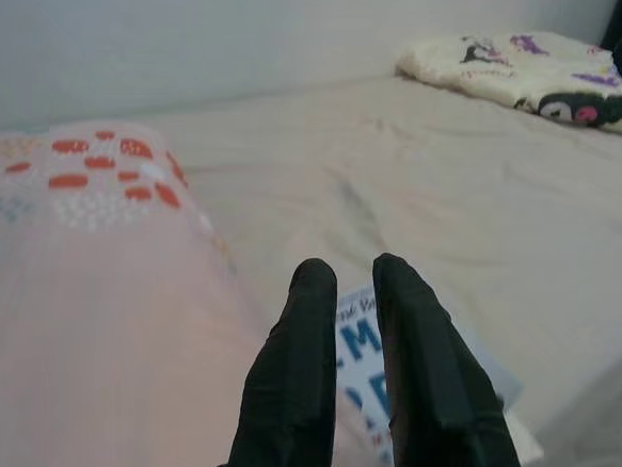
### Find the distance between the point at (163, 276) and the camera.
Maybe 280 millimetres.

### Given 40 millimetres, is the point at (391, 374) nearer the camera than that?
No.

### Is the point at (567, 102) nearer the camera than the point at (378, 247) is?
No.

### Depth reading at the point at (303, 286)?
Somewhere near 90 millimetres.

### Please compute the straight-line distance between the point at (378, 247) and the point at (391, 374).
I'd say 453 millimetres.

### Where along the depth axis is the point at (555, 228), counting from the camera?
582 millimetres or so.

